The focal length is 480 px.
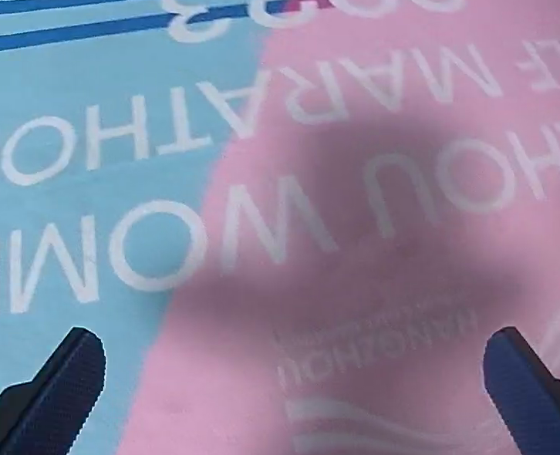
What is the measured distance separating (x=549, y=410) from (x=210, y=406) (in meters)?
0.151

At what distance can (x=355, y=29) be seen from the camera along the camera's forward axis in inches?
11.39

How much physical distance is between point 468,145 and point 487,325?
0.104 meters

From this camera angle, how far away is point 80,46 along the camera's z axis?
28.1cm

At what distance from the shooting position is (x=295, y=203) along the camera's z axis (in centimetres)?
23.7

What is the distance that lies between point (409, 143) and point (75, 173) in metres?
0.185

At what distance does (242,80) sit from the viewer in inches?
10.58

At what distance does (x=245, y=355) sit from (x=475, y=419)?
0.111 metres

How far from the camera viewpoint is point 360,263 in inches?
8.86

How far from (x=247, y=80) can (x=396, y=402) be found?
0.193 m

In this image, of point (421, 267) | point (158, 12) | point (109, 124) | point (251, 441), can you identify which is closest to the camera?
point (251, 441)

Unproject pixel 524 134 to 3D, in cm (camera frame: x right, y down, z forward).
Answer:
(14.9, -5.6, 25.8)

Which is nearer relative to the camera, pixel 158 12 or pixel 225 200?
pixel 225 200

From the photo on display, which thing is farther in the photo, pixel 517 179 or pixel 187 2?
pixel 187 2

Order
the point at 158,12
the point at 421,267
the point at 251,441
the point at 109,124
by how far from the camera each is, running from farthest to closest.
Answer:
the point at 158,12, the point at 109,124, the point at 421,267, the point at 251,441

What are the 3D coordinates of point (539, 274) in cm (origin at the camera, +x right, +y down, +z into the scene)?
(13.6, 2.6, 22.3)

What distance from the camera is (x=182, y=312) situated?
21.4 centimetres

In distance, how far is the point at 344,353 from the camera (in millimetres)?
207

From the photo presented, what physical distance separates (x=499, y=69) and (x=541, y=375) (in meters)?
0.254

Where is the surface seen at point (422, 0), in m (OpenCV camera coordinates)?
(0.103, -0.164, 0.306)

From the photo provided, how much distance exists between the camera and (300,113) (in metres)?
0.260

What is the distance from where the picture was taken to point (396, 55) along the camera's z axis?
28.1cm

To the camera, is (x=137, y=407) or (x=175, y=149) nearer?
(x=137, y=407)
